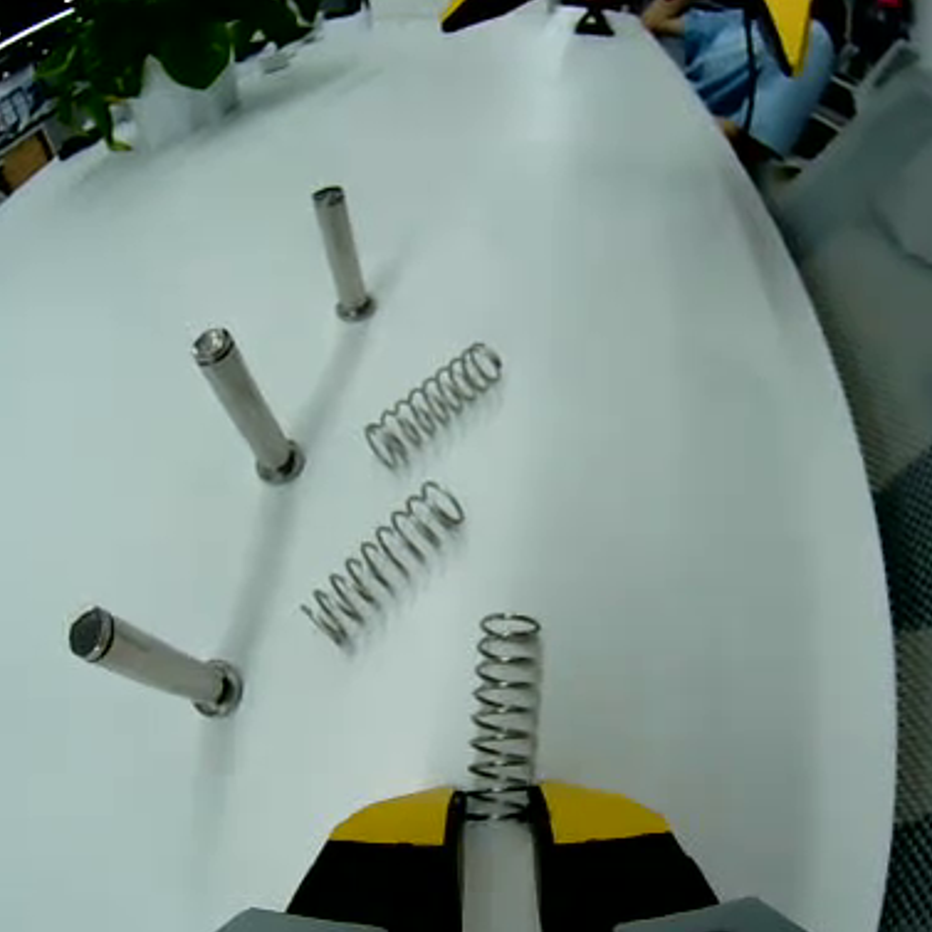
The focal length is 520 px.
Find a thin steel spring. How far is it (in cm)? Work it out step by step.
Pixel: (508, 648)
Opposite edges: (473, 715), (535, 719)
Size in pixels = √((535 - 473)² + (719 - 715)²) = 62 px
Real size ≈ 1.6 cm
Distance from the camera = focal length · real size / size in pixels = 520 · 1.6 / 62 = 13.4 cm
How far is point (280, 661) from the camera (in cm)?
14.1
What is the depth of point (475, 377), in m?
0.184
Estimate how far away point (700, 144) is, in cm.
30.1
